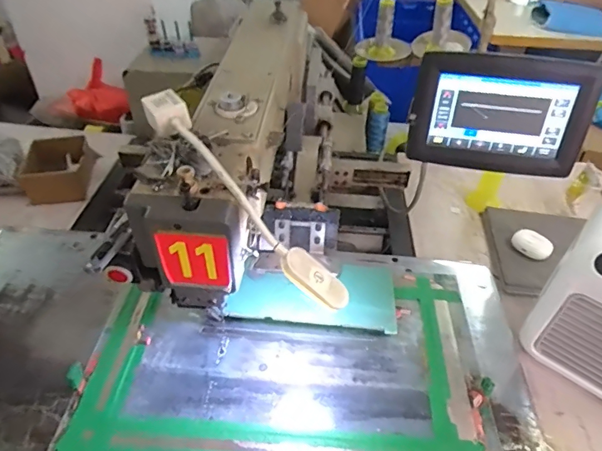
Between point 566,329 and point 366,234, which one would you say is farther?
point 366,234

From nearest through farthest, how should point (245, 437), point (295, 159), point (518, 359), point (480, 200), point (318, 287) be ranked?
point (318, 287) → point (245, 437) → point (518, 359) → point (295, 159) → point (480, 200)

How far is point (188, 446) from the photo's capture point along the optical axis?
0.478 metres

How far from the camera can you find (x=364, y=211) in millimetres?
795

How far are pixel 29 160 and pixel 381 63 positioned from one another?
74.6cm

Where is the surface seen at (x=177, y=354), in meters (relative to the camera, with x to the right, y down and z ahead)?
(-0.156, 0.163, 0.561)

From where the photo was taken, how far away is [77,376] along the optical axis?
1.629 ft

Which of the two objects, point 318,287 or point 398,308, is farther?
point 398,308

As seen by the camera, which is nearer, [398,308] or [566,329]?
[566,329]

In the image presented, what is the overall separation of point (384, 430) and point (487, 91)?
412mm

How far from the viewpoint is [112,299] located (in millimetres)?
613

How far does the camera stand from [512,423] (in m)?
0.501

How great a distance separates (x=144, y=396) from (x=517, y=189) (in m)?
0.713

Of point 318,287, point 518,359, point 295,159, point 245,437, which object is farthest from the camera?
point 295,159

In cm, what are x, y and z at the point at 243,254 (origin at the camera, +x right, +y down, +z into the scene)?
(-6.0, 3.0, 46.4)

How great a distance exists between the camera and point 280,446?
482 millimetres

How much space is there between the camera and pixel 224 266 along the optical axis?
1.433 ft

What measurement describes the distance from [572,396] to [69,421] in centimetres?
59.3

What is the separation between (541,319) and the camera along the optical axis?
1.754 ft

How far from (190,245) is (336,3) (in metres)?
2.289

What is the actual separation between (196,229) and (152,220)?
0.132 ft

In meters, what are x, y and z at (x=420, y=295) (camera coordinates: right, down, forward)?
(0.171, 0.100, 0.632)

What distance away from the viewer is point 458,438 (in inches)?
19.13
